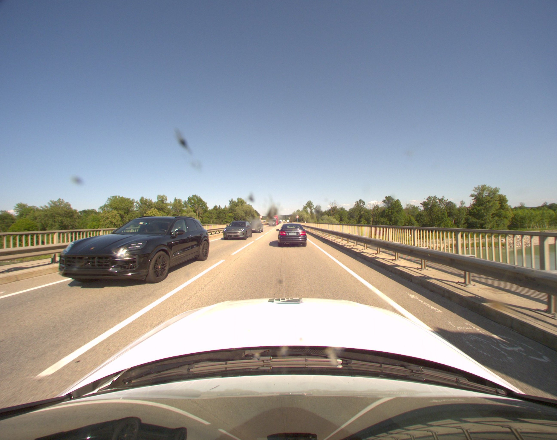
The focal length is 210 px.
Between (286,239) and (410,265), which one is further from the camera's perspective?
(286,239)

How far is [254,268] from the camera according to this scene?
6838mm

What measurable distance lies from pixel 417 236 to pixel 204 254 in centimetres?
803

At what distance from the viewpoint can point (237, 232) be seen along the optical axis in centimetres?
1673

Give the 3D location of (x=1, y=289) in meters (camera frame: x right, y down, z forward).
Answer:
(-6.41, 1.58, 4.76)

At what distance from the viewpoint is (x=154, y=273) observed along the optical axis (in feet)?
16.6

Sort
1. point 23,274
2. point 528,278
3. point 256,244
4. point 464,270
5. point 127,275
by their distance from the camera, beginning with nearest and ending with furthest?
point 528,278, point 464,270, point 127,275, point 23,274, point 256,244

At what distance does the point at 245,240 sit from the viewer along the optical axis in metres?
17.5

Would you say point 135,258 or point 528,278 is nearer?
point 528,278

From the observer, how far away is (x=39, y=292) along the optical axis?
4.57 meters

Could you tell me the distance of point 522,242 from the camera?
14.3ft

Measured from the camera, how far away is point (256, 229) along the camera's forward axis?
89.0ft

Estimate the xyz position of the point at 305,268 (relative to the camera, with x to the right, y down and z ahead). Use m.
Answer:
(0.75, 1.60, 6.82)

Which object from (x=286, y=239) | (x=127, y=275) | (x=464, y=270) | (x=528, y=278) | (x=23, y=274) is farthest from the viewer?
(x=286, y=239)

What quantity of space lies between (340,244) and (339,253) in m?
2.30

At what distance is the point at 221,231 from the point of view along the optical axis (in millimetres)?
28535

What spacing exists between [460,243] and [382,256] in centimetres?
248

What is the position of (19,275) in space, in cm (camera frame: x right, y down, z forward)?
(-682, 144, 540)

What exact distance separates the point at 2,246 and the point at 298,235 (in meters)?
10.6

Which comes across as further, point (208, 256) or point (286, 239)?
point (286, 239)

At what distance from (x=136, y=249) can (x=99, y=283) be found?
124 centimetres

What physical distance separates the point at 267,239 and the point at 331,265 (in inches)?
464

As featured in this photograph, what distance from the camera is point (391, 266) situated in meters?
6.19
